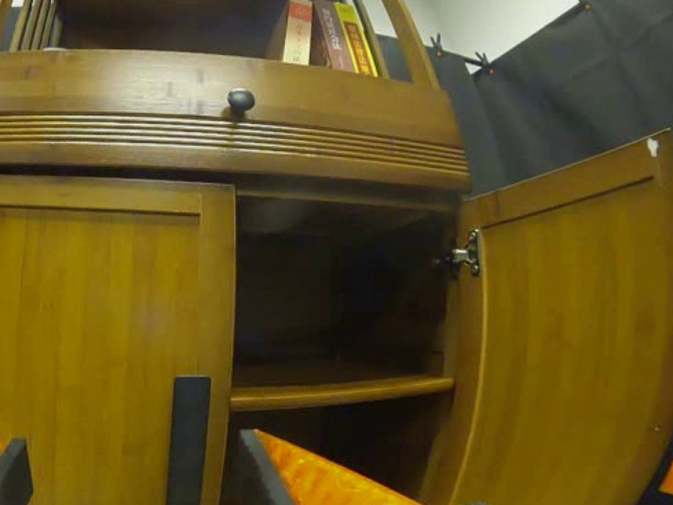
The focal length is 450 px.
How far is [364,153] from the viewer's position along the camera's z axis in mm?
469

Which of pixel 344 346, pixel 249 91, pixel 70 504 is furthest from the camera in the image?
pixel 344 346

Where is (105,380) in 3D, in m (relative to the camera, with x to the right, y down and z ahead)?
(-0.183, 0.126, 0.316)

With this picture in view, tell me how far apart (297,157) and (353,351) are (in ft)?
1.420

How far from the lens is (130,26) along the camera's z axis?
73.0 cm

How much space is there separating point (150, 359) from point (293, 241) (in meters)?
0.533

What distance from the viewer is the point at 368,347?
2.291 ft

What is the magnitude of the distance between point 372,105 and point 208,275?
29.2 cm

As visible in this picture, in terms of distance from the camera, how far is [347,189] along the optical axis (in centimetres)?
46.3

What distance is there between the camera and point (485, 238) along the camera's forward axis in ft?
1.551

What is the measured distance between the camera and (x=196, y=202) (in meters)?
0.379

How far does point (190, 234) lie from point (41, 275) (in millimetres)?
138

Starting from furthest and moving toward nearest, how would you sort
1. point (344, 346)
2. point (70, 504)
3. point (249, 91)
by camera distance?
point (344, 346) > point (249, 91) > point (70, 504)

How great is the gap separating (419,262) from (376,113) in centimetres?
22.6

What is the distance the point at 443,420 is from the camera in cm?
49.1

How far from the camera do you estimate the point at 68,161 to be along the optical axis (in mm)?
324

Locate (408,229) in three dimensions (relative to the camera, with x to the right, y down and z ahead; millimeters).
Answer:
(104, -35, 626)

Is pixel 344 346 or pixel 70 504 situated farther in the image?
pixel 344 346

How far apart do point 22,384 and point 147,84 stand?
1.133 ft

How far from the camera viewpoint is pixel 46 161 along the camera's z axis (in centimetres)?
31.4

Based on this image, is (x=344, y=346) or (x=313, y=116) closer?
(x=313, y=116)

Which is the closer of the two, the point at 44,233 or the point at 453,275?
the point at 44,233

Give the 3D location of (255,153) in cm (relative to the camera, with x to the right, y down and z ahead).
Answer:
(-7.4, -10.7, 40.9)
